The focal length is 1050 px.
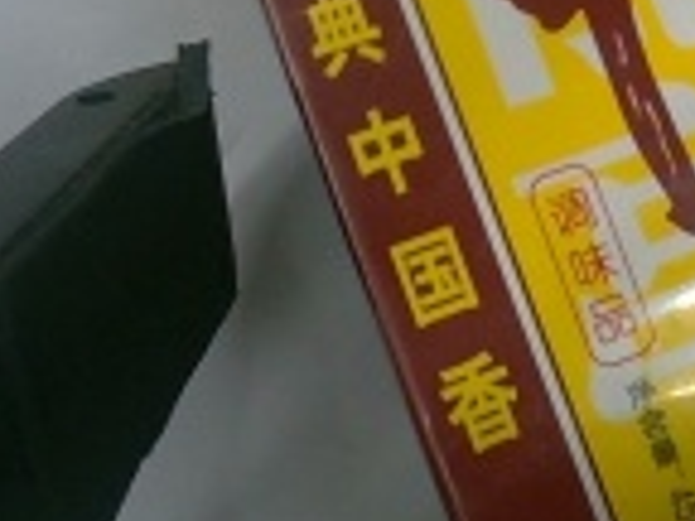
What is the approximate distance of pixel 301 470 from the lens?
109 millimetres

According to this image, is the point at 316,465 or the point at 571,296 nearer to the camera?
the point at 571,296

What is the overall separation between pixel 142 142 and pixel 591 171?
0.034 metres

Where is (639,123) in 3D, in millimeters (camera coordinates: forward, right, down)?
(83, 24, -11)

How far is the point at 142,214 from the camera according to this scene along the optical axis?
0.077 m

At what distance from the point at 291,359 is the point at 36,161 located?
4.2 centimetres

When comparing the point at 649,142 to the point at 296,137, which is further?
the point at 296,137

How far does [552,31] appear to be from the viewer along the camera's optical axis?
0.084 m

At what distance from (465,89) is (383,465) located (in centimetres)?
4.2

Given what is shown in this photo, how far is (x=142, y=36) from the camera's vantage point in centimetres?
11.4

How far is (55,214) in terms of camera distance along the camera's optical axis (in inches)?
2.62

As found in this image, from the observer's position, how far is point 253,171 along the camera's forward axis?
0.368 feet

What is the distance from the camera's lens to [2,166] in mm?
75

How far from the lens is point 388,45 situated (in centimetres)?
8.5

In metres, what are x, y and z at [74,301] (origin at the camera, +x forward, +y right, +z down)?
(0.068, -0.016, 0.002)

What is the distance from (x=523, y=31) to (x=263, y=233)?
3.9 cm

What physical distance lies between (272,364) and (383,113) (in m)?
0.035

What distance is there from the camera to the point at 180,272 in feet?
0.274

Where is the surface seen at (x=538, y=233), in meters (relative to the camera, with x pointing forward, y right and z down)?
(0.084, 0.015, -0.002)

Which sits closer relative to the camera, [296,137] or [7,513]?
[7,513]
